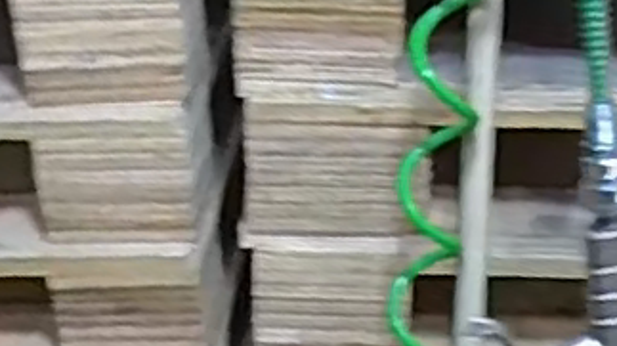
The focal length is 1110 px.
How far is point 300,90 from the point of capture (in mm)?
817

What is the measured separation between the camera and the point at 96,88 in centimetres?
86.7

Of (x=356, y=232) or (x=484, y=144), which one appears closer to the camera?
(x=484, y=144)

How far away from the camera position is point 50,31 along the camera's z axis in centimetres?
82.8

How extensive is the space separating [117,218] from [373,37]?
9.97 inches

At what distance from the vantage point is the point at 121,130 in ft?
2.775

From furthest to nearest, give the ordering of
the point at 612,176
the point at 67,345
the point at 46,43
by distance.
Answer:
1. the point at 67,345
2. the point at 46,43
3. the point at 612,176

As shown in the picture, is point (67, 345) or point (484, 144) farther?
point (67, 345)

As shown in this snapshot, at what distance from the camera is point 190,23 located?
872 millimetres

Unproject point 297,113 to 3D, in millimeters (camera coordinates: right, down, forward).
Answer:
(-8, -44, 824)

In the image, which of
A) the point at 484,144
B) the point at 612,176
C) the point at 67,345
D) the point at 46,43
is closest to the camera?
the point at 612,176

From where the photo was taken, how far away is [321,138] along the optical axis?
831mm

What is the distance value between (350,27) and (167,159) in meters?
0.180

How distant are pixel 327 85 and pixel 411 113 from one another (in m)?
0.065

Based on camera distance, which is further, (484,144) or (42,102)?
(42,102)

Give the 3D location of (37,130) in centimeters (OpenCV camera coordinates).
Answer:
(-20.2, -3.2, 84.8)

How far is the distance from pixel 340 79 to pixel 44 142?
23.0cm

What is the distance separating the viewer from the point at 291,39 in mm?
813

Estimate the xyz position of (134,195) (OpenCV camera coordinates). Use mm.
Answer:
(-135, 18, 884)

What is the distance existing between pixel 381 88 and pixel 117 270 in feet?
0.873

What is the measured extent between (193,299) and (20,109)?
203mm

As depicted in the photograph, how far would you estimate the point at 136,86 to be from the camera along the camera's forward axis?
0.865 meters

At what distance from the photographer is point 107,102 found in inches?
33.99
